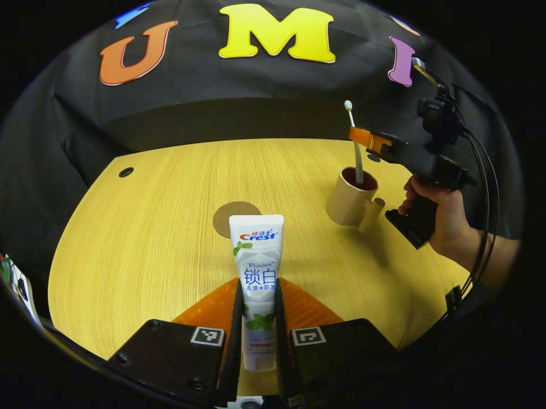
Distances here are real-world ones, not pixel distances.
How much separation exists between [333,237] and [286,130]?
54.5cm

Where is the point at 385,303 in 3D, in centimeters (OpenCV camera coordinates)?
(20.6, 20.0, 23.5)

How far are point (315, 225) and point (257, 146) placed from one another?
44.0 cm

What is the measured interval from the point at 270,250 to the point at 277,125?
67.2 centimetres

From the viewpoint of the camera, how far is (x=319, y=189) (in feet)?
1.510

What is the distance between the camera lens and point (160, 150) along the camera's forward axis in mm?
613

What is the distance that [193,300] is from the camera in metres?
0.228

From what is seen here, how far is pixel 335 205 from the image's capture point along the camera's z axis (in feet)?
1.176

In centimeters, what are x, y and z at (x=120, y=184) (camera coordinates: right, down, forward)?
(-48.6, -7.6, 43.0)

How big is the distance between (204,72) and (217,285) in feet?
2.302

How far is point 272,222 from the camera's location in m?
0.121

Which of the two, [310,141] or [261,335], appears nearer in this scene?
[261,335]

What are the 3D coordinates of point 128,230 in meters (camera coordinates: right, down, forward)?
(-0.321, 0.065, 0.309)

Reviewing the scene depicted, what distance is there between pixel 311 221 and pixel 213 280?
232 mm

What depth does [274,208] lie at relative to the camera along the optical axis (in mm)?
397

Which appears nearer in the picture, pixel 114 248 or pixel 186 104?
pixel 114 248

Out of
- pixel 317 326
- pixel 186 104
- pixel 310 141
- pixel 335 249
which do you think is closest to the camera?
pixel 317 326

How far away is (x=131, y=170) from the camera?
0.491 meters

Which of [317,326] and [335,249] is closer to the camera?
[317,326]

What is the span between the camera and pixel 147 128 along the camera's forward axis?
53.8 cm

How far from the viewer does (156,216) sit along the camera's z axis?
35.0 cm

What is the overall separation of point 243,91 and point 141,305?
2.410ft

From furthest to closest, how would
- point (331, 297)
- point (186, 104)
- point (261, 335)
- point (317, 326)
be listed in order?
point (186, 104)
point (331, 297)
point (261, 335)
point (317, 326)
